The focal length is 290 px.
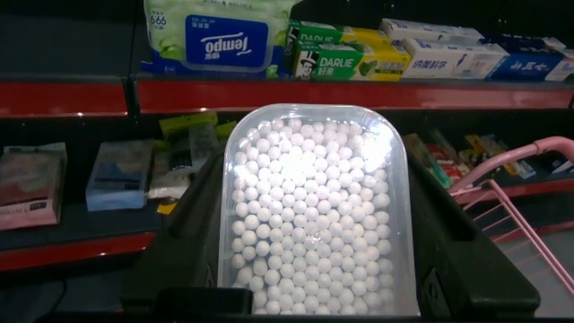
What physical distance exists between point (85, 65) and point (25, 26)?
12.0 centimetres

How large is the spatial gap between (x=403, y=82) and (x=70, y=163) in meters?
0.77

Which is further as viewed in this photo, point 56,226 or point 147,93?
point 56,226

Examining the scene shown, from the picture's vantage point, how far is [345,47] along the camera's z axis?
42.7 cm

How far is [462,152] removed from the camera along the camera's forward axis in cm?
104.8

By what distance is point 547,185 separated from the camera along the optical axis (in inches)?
40.62

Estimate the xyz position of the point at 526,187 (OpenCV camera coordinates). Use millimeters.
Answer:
(843, 92, 1003)

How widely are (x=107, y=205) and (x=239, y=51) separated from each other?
1.667ft

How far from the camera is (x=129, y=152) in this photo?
28.95 inches

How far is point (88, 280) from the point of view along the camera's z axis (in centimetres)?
91.1

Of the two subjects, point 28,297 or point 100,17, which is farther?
point 28,297

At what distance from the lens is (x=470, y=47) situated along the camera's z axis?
49.9 centimetres

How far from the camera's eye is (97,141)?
2.510 ft

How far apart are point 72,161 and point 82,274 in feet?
1.36

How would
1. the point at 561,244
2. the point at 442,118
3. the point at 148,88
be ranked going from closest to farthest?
the point at 148,88
the point at 442,118
the point at 561,244

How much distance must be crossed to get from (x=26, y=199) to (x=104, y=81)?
17.74 inches

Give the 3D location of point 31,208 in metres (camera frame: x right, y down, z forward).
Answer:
(-0.514, 0.097, 0.608)

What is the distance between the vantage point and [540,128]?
1.20 meters

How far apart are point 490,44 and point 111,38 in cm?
63.4

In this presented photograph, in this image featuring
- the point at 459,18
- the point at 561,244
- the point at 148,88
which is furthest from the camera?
the point at 561,244

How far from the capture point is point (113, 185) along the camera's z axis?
2.192 ft

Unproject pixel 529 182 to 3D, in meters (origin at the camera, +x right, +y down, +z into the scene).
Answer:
(0.852, 0.073, 1.004)

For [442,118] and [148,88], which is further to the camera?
[442,118]
